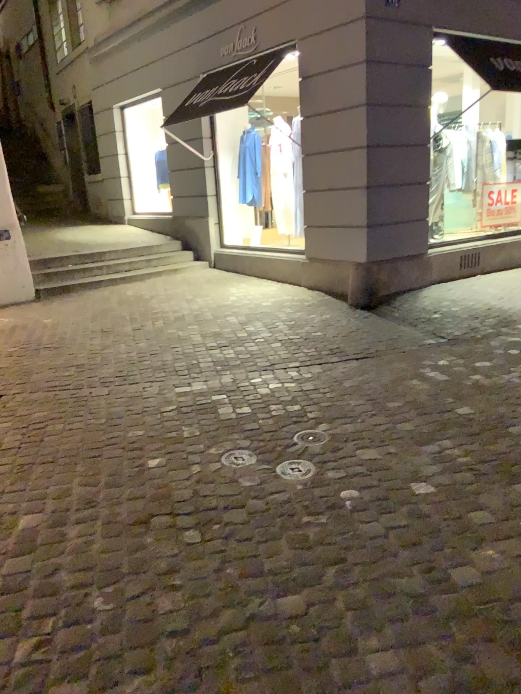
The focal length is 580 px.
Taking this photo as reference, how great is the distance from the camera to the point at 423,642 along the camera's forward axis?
1.68 m

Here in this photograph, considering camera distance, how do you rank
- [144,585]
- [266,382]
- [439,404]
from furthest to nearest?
1. [266,382]
2. [439,404]
3. [144,585]

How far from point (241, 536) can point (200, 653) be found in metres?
0.57

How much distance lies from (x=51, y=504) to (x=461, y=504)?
1.74 m

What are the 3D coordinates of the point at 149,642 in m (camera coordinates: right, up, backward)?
(-0.33, -0.90, -1.72)

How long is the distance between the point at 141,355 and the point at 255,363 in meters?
1.04

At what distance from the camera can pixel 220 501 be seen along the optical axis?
2467 millimetres

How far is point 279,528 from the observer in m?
2.26

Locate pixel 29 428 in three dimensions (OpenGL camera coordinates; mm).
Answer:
(-1350, -524, -3389)

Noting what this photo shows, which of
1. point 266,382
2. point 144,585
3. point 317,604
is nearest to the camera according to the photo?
point 317,604

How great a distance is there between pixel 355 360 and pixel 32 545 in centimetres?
278

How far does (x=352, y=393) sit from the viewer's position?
3.70 metres

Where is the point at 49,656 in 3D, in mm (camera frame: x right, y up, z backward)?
(-618, -931, -1692)

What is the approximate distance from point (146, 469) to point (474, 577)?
154 cm

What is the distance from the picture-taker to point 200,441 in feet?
10.0

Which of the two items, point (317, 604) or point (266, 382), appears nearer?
point (317, 604)

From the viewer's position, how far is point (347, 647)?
1674 mm

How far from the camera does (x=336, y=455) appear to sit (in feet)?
9.32

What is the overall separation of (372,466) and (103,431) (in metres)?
1.53

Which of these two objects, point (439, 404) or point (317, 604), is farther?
point (439, 404)

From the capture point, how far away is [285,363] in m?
4.45

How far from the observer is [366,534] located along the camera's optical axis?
86.6 inches
